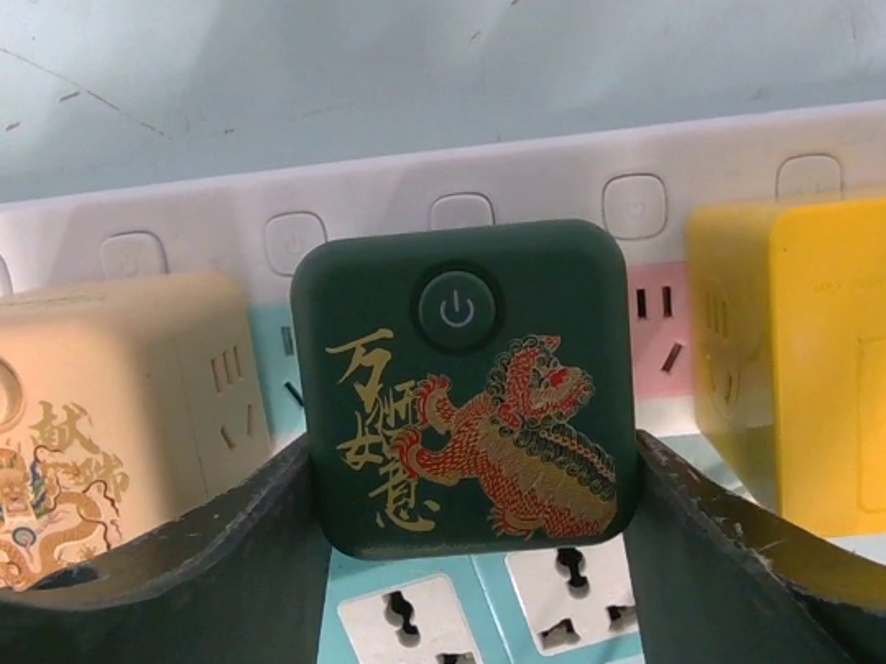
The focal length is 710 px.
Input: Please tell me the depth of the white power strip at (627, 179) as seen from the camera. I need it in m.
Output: Estimated at 0.168 m.
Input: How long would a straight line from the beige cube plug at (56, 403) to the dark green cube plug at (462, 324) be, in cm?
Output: Around 7.2 cm.
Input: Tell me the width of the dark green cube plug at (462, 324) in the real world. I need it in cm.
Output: 5.5 cm, roughly.
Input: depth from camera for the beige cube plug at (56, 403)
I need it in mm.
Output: The camera is 122 mm from the beige cube plug at (56, 403).
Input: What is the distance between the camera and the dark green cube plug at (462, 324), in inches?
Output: 4.6 in or so.
